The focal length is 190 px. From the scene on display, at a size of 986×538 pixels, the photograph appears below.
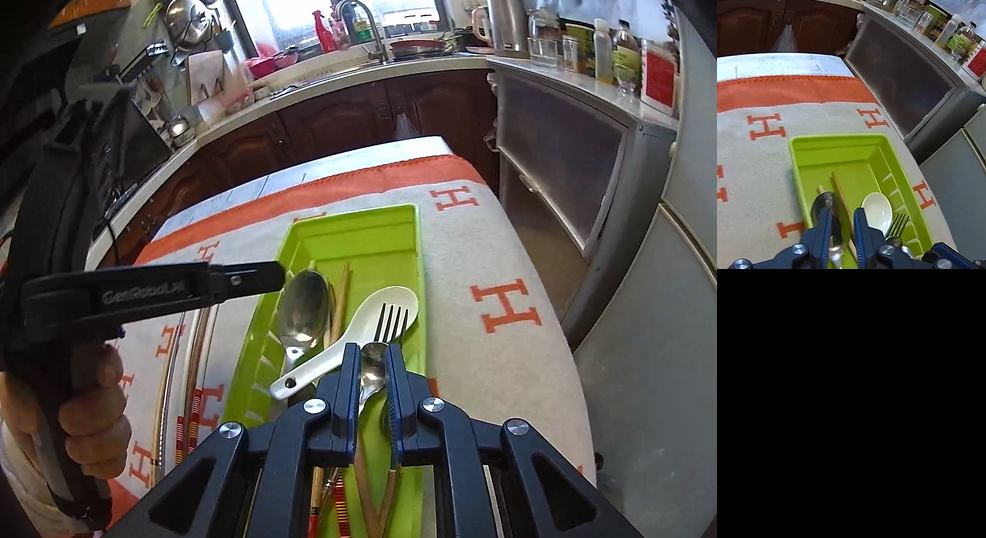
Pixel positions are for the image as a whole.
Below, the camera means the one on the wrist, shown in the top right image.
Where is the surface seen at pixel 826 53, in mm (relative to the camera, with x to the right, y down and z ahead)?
(-126, -444, 939)

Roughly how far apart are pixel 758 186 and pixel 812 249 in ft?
0.418

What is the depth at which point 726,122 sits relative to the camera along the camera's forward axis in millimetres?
207

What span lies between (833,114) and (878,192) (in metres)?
0.139

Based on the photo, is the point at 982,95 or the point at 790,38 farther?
the point at 790,38

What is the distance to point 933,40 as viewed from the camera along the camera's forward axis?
725 mm

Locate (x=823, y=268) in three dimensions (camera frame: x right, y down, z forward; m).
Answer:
(-0.012, 0.058, 0.065)

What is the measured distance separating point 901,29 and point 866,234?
2.324ft

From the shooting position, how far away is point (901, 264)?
64 millimetres

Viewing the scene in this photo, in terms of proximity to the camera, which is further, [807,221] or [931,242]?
[931,242]

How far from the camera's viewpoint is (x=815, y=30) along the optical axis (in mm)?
798

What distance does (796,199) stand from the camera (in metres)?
0.182

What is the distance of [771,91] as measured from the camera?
27.3 centimetres

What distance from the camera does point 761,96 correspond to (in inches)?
10.23

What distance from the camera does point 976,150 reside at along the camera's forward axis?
464 millimetres

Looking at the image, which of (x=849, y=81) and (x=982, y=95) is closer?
(x=849, y=81)

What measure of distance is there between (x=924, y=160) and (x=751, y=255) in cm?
67.8

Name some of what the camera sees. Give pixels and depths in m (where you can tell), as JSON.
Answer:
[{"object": "large metal spoon", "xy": [821, 203]}, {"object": "lime green tray", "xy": [840, 146], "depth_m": 0.211}, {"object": "white ceramic spoon", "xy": [876, 208], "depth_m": 0.195}, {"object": "metal fork", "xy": [896, 225], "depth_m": 0.185}]
